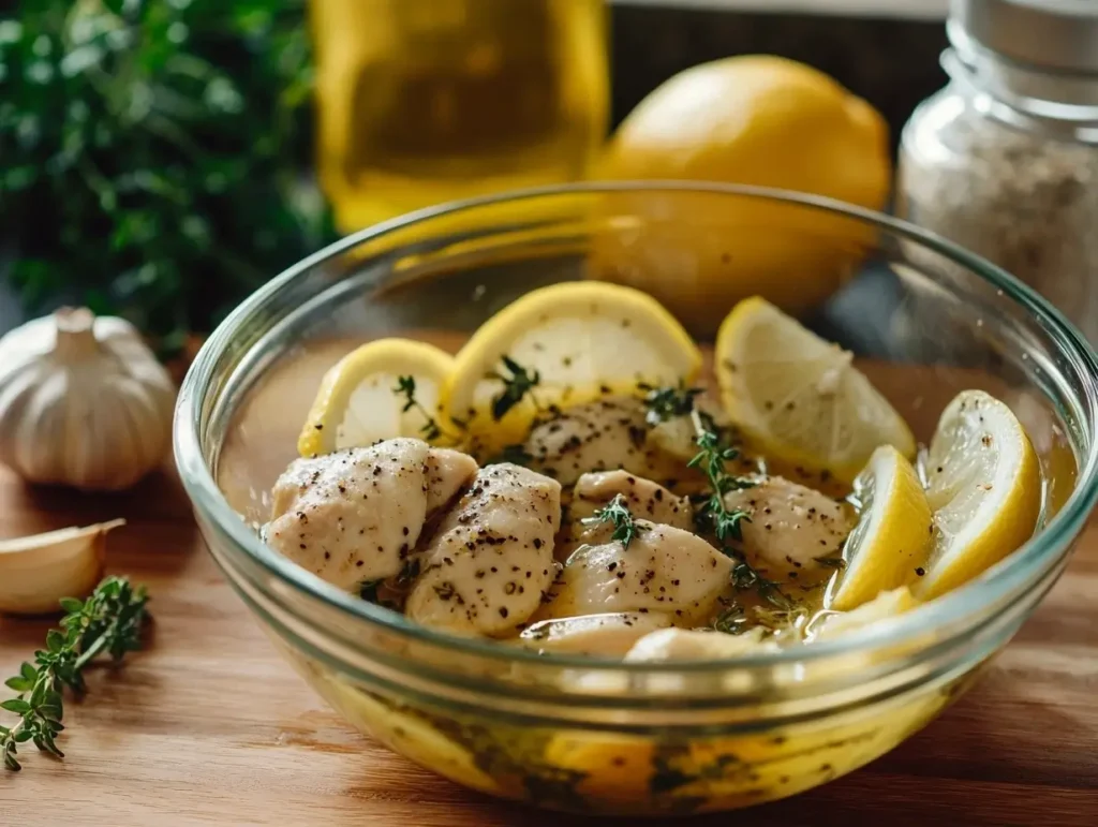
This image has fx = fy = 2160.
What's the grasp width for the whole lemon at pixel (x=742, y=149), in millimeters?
Roughly 68 mm.
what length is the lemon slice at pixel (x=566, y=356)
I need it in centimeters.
Roughly 5.4 cm.
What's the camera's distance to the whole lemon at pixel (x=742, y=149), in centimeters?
Roughly 54.7 cm.
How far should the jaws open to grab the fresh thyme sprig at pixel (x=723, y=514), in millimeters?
Roughly 14 mm.
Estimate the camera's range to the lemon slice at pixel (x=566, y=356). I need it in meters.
Roughly 0.486 m.
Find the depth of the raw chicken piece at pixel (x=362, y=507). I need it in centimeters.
Roughly 41.6 cm.
